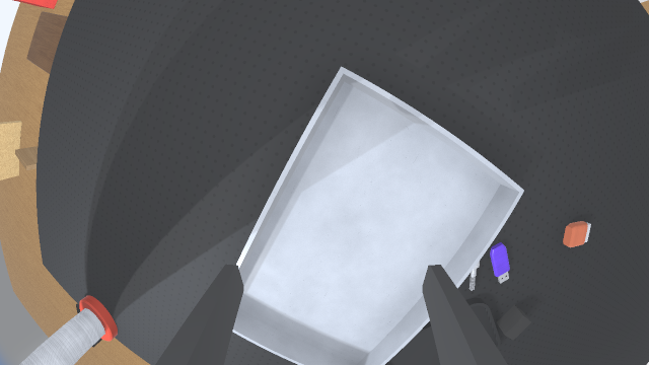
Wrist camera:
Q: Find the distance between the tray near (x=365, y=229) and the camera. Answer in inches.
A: about 9.1 inches
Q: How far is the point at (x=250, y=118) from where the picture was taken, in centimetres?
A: about 22.4 centimetres
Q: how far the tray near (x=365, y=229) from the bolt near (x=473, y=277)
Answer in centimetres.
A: about 12.5 centimetres
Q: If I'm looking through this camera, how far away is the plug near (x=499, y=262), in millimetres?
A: about 220 millimetres
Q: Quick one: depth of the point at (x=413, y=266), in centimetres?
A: about 23.4 centimetres
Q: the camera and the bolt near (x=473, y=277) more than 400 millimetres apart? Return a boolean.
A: false
